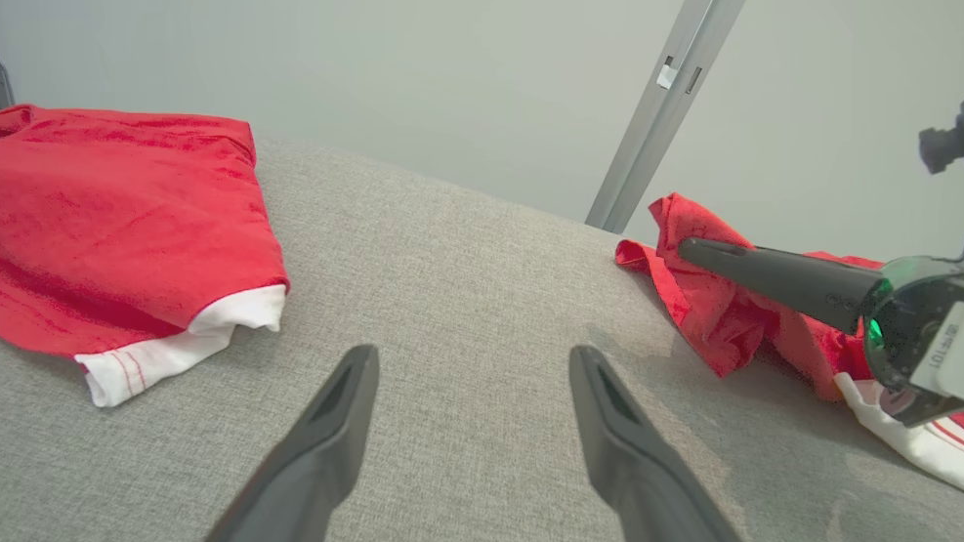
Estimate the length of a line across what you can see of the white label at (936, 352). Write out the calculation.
Real size ≈ 2.7 cm
Endpoints: (927, 390), (946, 315)
Size in pixels = sqrt((946 - 927)^2 + (390 - 315)^2) = 77 px
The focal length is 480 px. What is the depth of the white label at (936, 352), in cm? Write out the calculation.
Distance from the camera = focal length * real size / size in pixels = 480 * 2.7 / 77 = 16.8 cm
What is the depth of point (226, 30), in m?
0.658
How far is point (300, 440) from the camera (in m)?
0.079
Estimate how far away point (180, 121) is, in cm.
29.7
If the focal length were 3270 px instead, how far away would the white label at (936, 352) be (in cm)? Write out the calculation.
Distance from the camera = focal length * real size / size in pixels = 3270 * 2.7 / 77 = 114.7 cm
